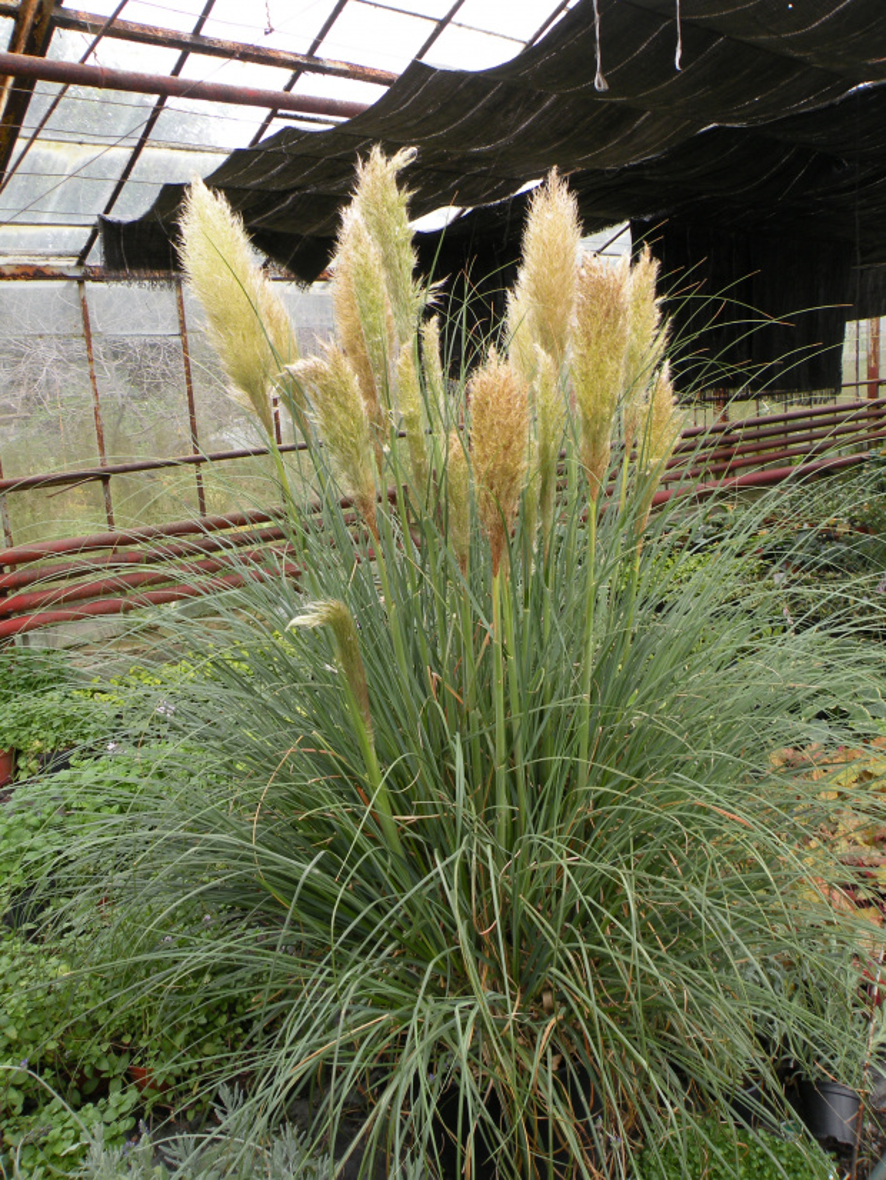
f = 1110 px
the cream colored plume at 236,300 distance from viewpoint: 1.99 meters.
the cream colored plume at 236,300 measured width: 0.13 meters.
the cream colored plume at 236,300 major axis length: 0.48 meters.
